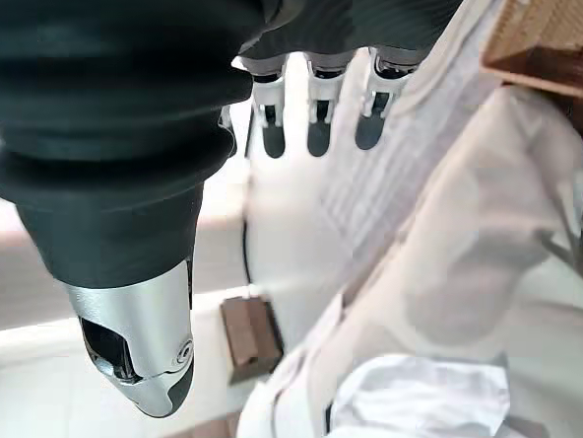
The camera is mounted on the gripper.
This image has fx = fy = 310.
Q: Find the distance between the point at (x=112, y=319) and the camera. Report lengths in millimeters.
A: About 60 millimeters from the camera.
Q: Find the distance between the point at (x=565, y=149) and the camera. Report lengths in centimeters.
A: Roughly 42.6 centimeters.
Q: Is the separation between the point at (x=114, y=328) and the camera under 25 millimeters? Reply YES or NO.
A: NO.
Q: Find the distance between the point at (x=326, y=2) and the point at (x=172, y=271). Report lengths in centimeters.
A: Around 7.6 centimeters.
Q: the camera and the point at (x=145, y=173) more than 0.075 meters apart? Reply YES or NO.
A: NO.
